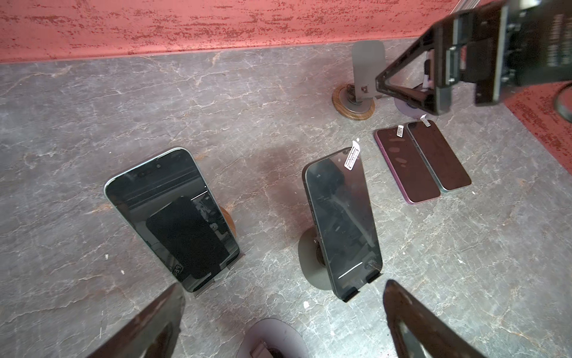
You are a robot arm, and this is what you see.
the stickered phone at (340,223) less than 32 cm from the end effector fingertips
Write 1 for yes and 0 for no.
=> 1
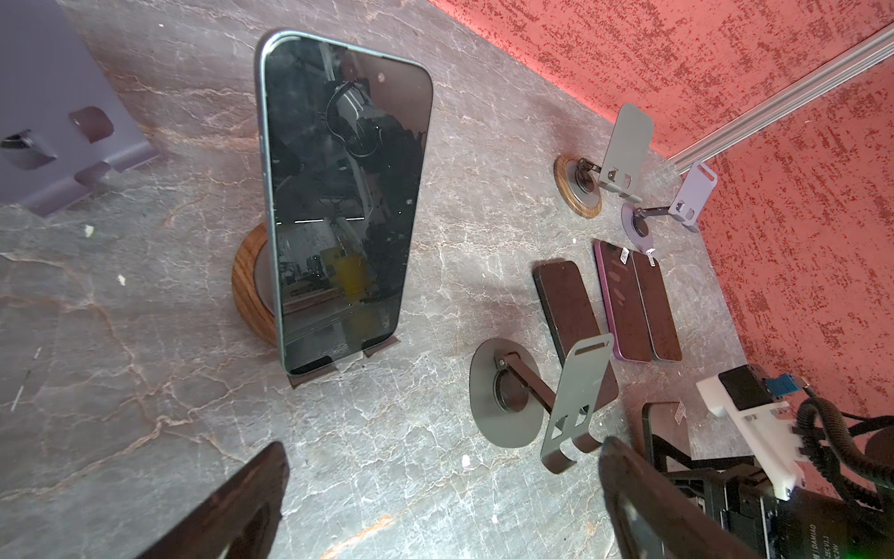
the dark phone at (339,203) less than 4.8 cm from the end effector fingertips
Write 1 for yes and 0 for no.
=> 0
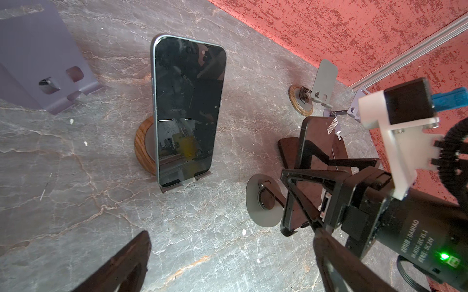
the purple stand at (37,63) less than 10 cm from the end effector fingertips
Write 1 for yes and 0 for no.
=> 0
